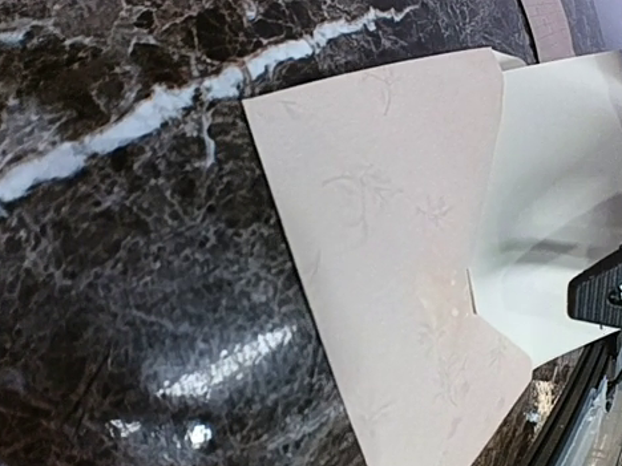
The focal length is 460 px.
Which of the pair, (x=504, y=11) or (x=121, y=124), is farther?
(x=504, y=11)

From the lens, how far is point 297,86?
4.48 inches

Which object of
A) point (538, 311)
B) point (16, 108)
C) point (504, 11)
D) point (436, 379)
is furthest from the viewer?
point (504, 11)

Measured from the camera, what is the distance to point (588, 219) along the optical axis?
0.584ft

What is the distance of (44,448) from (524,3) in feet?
1.072

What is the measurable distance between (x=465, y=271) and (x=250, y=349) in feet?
0.333

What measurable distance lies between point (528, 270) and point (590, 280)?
0.169 feet

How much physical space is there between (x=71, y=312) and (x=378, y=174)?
0.306ft

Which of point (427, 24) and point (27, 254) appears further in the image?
point (427, 24)

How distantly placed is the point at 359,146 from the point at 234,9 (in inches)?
2.05

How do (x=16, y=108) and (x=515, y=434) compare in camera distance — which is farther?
(x=515, y=434)

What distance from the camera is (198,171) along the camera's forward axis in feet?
0.307

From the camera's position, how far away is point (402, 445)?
0.454 ft

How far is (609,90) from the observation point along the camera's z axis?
174mm

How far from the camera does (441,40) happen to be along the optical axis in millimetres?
169

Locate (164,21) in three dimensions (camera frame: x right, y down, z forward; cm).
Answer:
(-3.2, -4.6, 8.8)

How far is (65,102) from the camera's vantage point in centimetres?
7.4

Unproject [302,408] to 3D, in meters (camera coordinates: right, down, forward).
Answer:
(-0.002, 0.044, 0.110)

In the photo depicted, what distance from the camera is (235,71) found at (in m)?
0.101

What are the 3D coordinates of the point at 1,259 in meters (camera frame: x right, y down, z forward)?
(-0.053, 0.004, 0.065)

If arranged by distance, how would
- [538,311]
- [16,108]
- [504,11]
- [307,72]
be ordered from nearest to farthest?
1. [16,108]
2. [307,72]
3. [538,311]
4. [504,11]

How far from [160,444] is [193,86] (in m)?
0.075

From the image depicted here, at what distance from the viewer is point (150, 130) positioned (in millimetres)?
86
